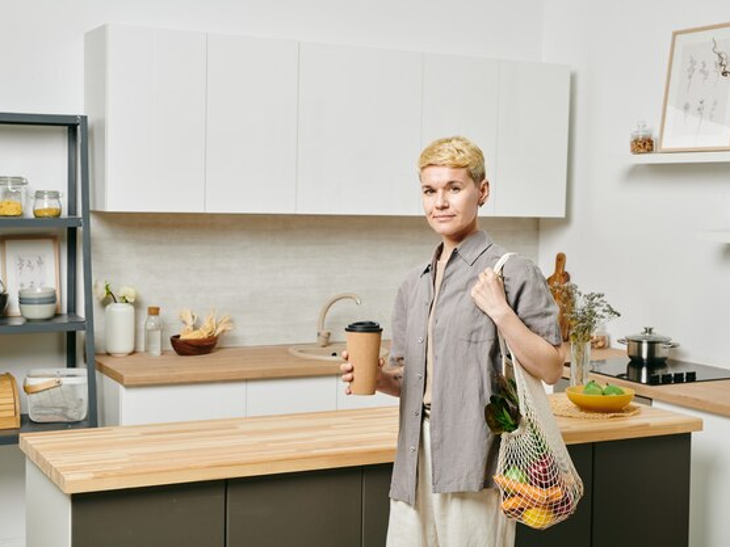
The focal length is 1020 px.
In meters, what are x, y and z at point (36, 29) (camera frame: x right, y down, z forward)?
(-1.41, -1.05, 4.39)

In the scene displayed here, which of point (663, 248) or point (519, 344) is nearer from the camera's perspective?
point (519, 344)

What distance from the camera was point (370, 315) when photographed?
5226mm

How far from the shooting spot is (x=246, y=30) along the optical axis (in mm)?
4811

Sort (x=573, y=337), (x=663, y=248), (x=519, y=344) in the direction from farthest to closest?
(x=663, y=248) > (x=573, y=337) > (x=519, y=344)

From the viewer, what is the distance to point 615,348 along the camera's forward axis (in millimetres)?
5128

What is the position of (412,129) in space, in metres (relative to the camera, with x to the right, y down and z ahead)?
(0.23, -0.68, 4.80)

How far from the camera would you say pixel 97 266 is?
4.59 m

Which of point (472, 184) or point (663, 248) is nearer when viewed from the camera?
point (472, 184)

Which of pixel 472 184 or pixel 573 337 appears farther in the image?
pixel 573 337

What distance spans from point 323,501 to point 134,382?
172cm

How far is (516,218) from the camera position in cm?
557

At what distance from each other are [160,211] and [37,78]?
804 mm

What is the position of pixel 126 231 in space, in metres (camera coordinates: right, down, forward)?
(-1.08, -0.19, 4.64)

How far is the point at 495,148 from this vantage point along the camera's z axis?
5017mm

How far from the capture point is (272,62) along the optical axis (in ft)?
14.7

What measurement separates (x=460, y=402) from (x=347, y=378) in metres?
0.25

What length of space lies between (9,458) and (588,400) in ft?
8.63

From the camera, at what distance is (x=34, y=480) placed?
2.57m

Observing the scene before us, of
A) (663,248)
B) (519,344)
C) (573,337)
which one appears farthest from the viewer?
(663,248)

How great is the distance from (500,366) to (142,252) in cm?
279

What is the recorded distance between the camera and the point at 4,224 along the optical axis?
407 cm

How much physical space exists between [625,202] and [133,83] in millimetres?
2409
